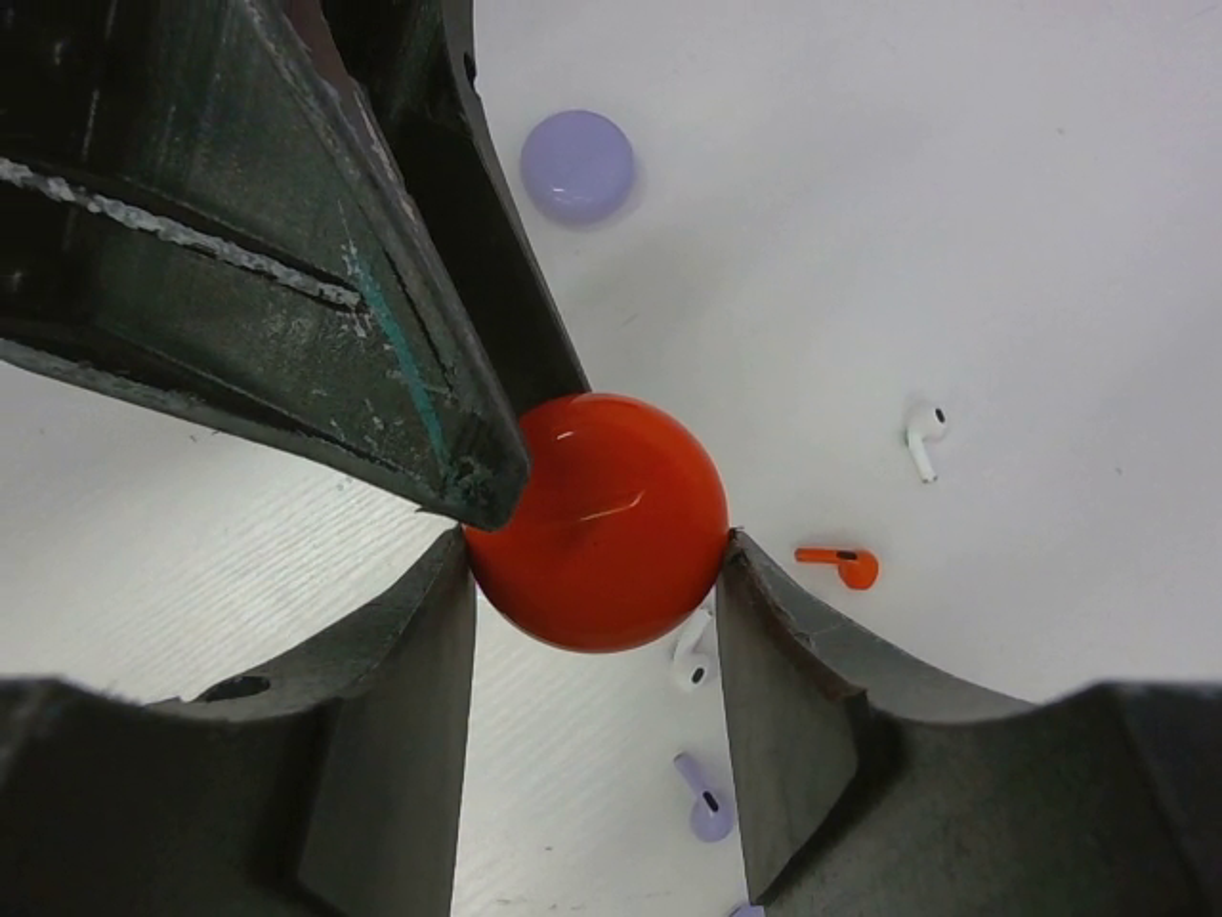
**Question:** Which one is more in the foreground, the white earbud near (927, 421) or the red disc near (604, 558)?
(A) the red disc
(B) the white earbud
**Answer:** (A)

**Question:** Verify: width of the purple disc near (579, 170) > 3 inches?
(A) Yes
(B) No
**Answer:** (B)

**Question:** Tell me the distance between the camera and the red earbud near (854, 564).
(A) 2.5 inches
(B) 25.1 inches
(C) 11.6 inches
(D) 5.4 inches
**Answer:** (C)

